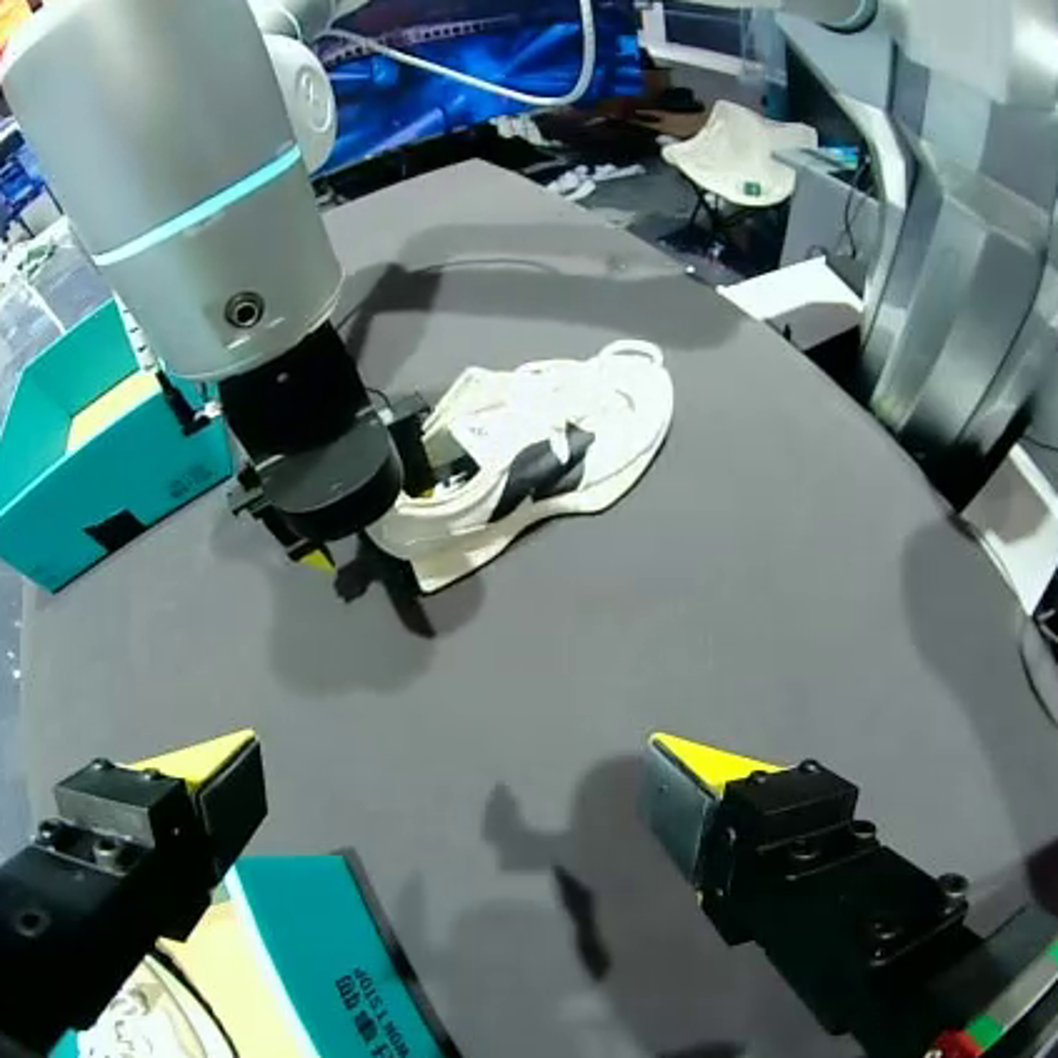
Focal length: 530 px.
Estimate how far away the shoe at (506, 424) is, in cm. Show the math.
True size ~ 12.6 cm
Edges: (480, 369), (550, 515)
Size in pixels = sqrt((550 - 480)**2 + (515 - 369)**2) = 162 px
Depth = focal length * true size / size in pixels = 530 * 12.6 / 162 = 41.2 cm
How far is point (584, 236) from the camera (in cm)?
65.1
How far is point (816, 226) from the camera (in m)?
0.918
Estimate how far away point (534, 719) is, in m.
0.356
